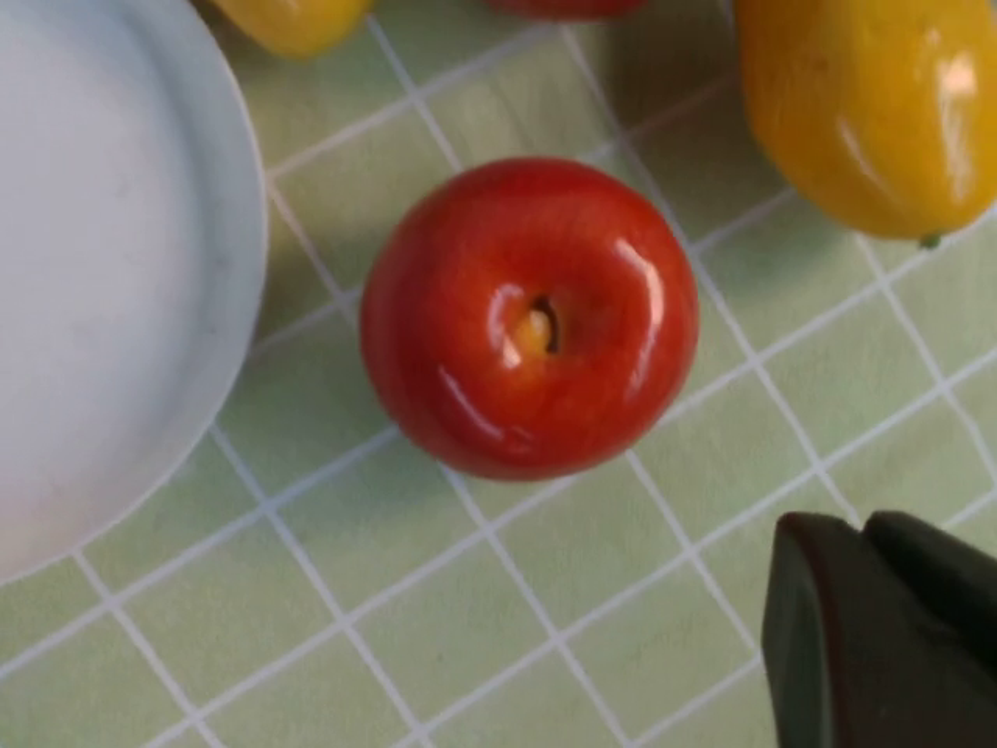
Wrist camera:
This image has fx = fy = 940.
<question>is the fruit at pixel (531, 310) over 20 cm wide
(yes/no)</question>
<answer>No</answer>
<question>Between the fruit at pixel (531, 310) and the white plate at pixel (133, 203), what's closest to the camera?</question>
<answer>The fruit</answer>
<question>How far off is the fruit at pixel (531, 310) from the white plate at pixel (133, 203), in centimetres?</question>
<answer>12 cm</answer>
